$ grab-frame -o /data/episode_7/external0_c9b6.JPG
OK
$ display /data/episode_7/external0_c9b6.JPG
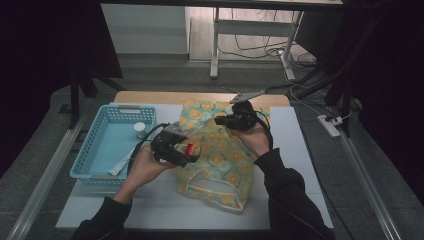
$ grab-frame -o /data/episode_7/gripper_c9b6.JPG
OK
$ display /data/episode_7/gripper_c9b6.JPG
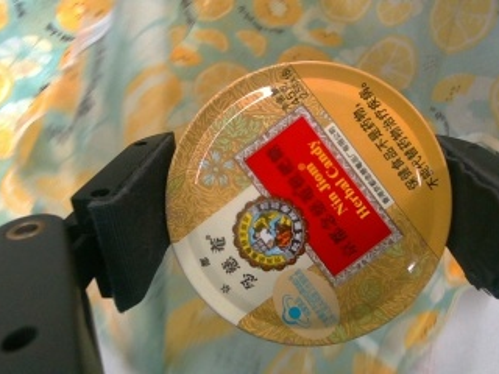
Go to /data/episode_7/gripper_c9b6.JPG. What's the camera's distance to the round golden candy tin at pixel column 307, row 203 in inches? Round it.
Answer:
3 inches.
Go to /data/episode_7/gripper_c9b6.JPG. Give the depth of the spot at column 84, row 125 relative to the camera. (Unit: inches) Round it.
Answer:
10 inches.
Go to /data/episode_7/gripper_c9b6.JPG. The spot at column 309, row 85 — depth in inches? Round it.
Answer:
3 inches.
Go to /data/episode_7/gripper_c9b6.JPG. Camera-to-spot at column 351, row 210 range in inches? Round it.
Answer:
3 inches.
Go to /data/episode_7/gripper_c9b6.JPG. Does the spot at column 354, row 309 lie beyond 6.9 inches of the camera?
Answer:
No.
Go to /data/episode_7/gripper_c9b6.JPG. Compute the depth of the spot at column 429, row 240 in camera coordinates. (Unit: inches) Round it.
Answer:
3 inches.
